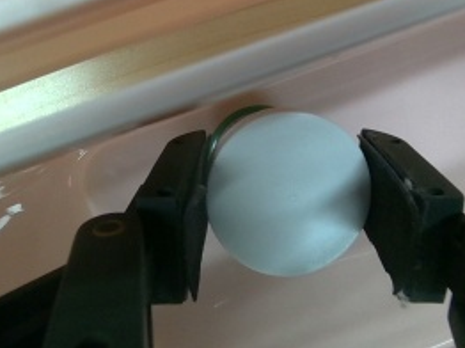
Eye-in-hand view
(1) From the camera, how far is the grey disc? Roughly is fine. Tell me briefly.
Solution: It's roughly 4 inches from the lens.
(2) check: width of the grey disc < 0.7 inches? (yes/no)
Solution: no
